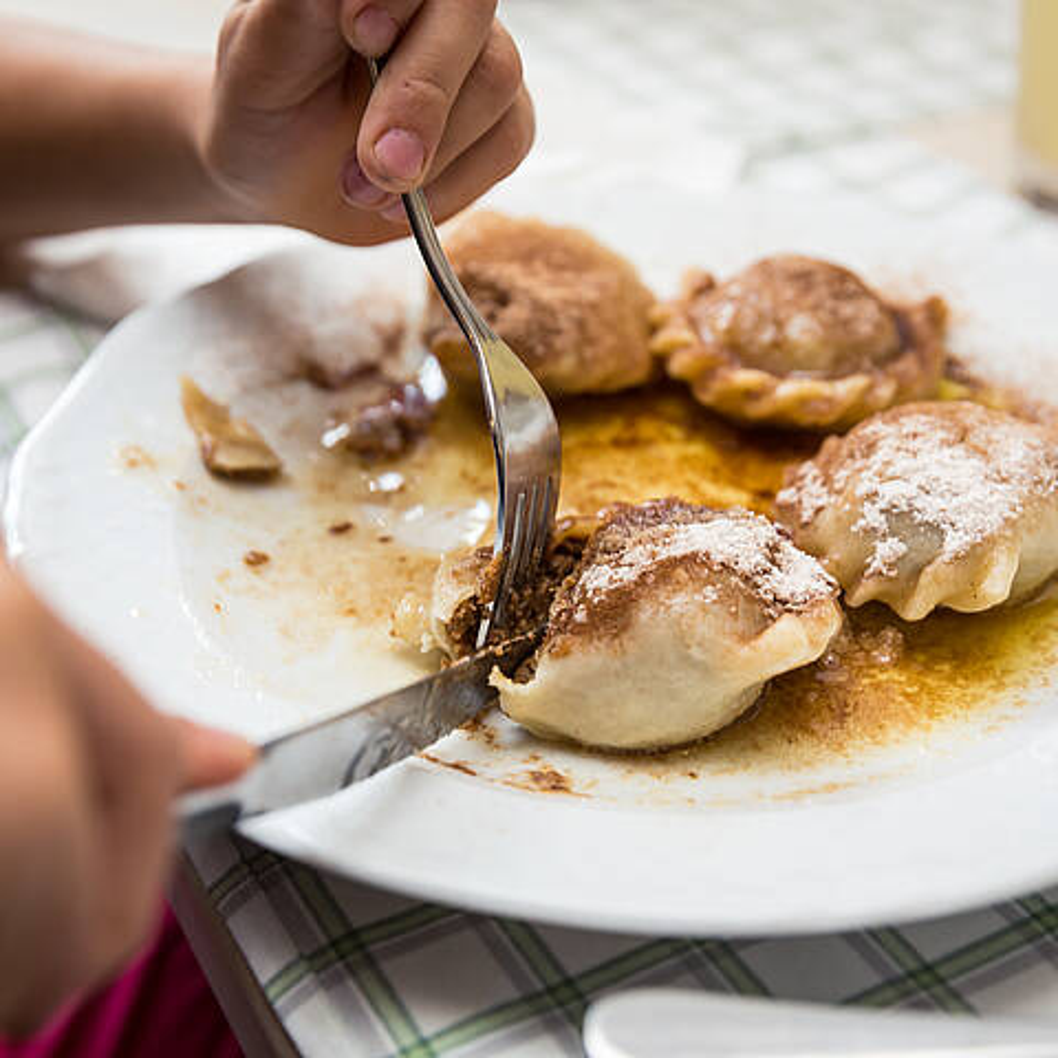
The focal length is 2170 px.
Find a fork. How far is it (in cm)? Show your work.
Pixel: (505, 426)
Opposite edges: (373, 60), (532, 576)
Span in the image = √((532 - 373)² + (576 - 60)²) = 540 px
Actual span ≈ 13.2 cm
Distance = focal length · actual span / span in the image = 2170 · 13.2 / 540 = 53.0 cm
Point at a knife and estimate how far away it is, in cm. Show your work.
Pixel: (353, 741)
Opposite edges: (181, 825), (534, 640)
Span in the image = √((534 - 181)² + (825 - 640)²) = 399 px
Actual span ≈ 8.0 cm
Distance = focal length · actual span / span in the image = 2170 · 8.0 / 399 = 43.5 cm
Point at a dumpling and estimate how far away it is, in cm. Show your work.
Pixel: (673, 629)
Opposite edges: (505, 713), (810, 558)
Span in the image = √((810 - 505)² + (713 - 558)²) = 342 px
Actual span ≈ 7.5 cm
Distance = focal length · actual span / span in the image = 2170 · 7.5 / 342 = 47.6 cm
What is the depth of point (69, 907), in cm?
34.2
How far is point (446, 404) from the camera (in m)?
0.617
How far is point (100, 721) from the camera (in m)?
0.349
